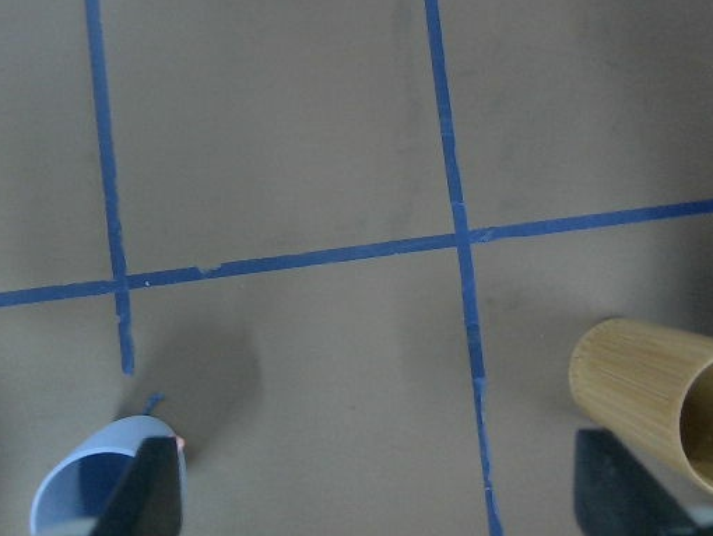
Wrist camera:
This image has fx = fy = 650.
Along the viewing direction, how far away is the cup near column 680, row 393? about 34.5 centimeters
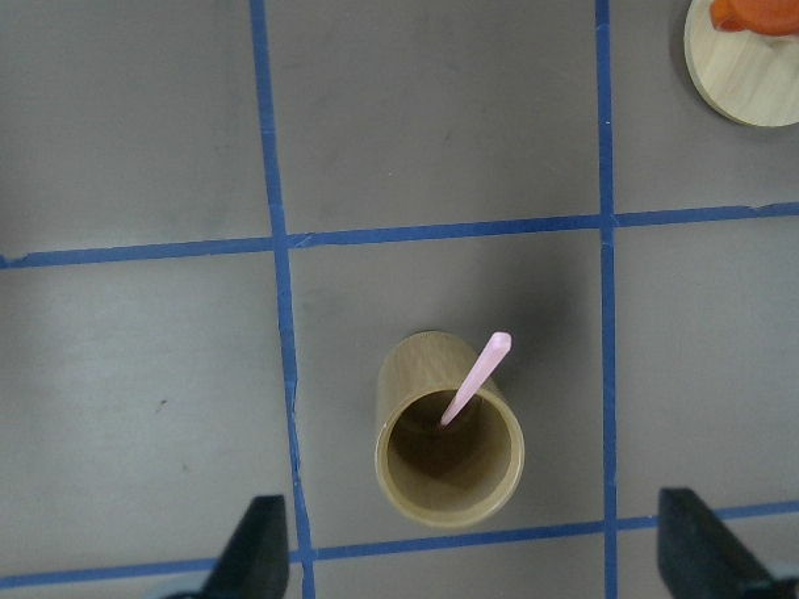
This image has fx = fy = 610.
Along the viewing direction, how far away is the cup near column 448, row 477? about 38.2 centimeters
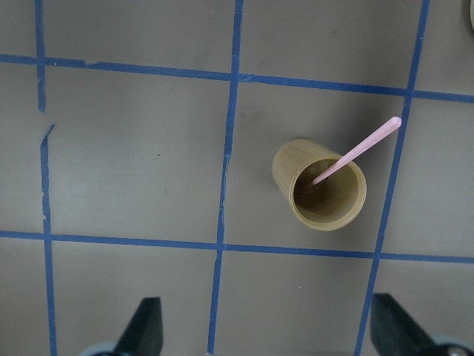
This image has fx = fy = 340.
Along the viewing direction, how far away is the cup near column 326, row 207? about 41.2 centimeters
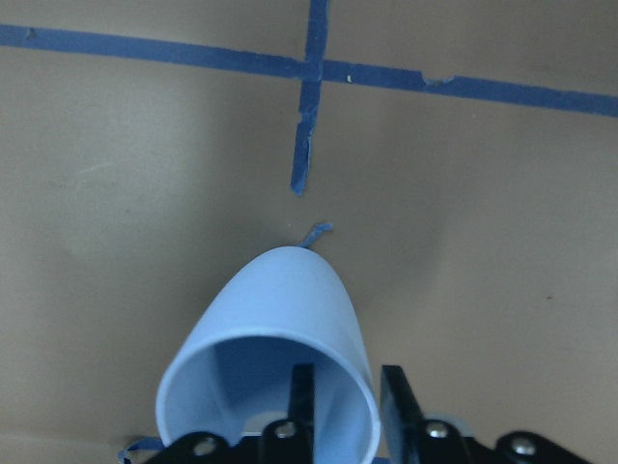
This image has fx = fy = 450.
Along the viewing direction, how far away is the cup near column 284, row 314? about 15.5 centimeters
